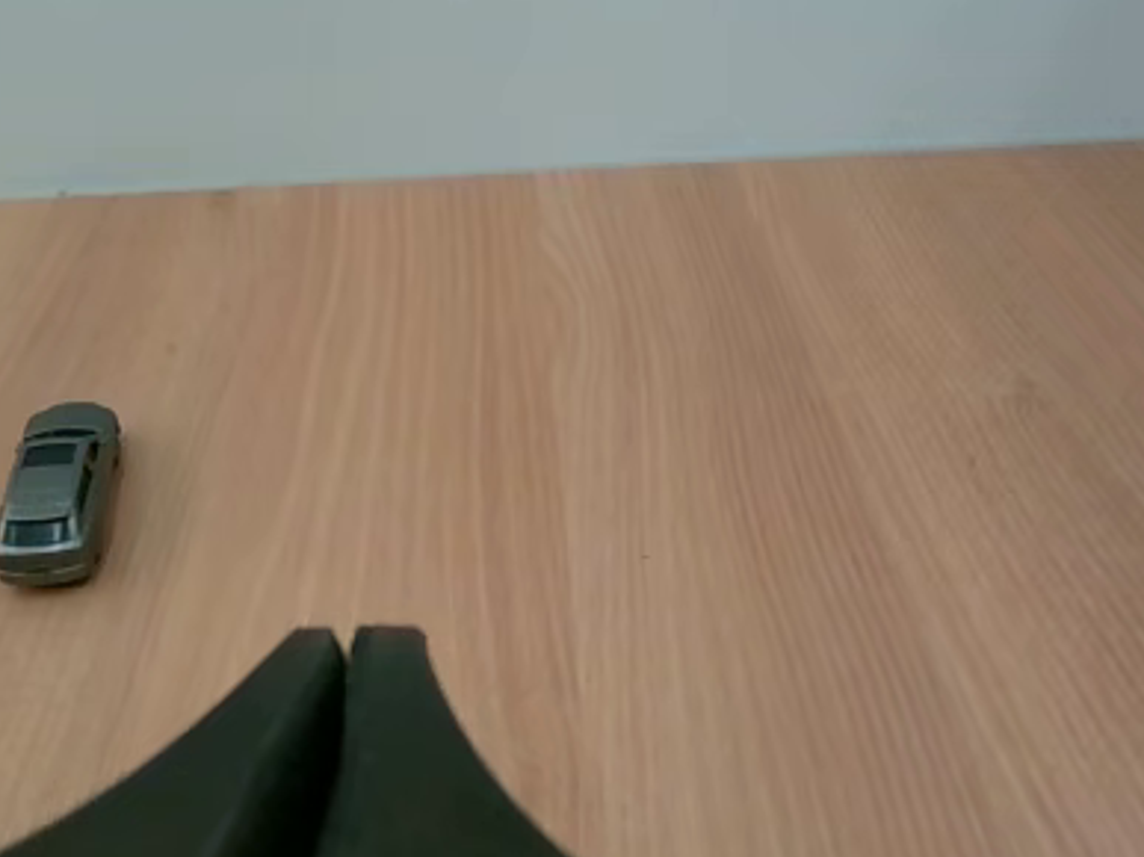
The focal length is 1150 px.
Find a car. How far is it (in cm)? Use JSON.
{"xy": [63, 486], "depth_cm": 30.6}
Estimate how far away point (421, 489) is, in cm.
32.9
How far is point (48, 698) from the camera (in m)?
0.274
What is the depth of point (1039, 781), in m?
0.243
